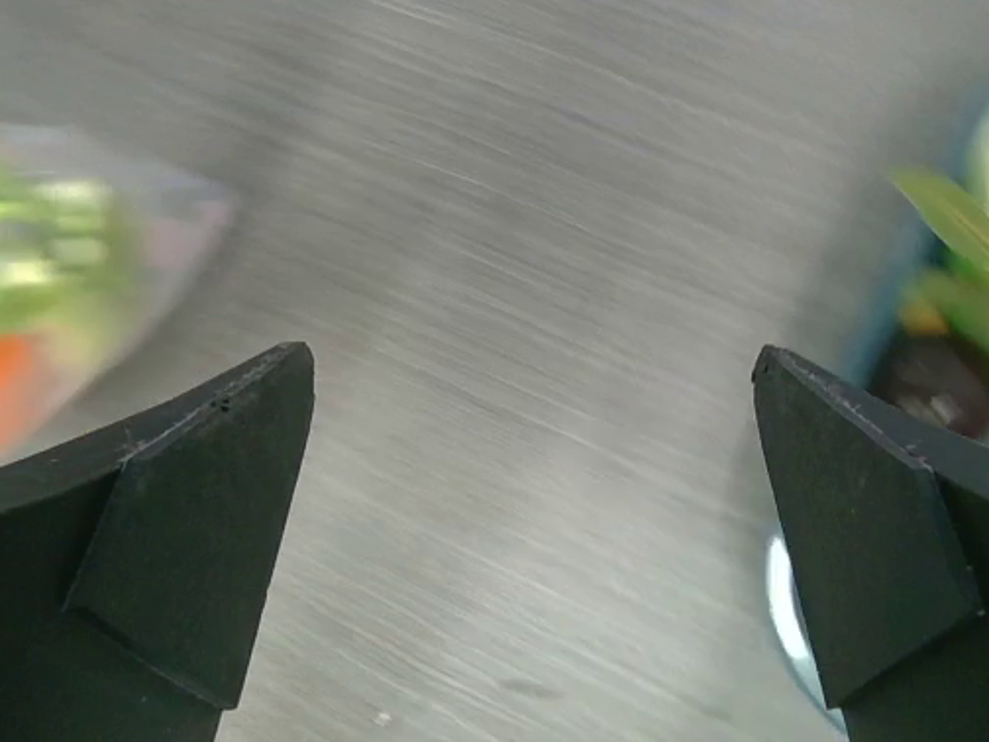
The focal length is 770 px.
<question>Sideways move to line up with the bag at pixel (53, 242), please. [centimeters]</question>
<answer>Left 16.3 cm</answer>
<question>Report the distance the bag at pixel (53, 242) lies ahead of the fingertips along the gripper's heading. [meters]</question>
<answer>0.089 m</answer>
